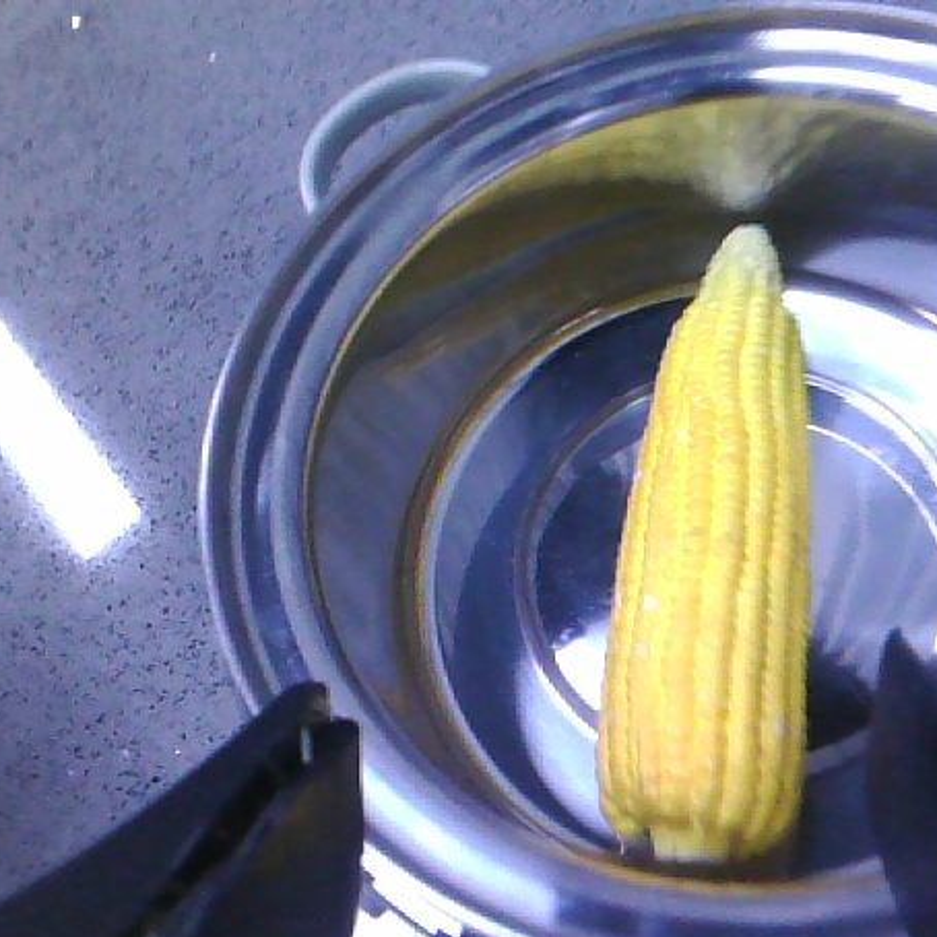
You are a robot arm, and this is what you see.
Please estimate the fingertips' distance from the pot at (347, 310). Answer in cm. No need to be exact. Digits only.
17
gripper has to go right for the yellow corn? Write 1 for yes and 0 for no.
1
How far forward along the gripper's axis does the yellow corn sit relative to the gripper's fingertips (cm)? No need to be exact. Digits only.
11
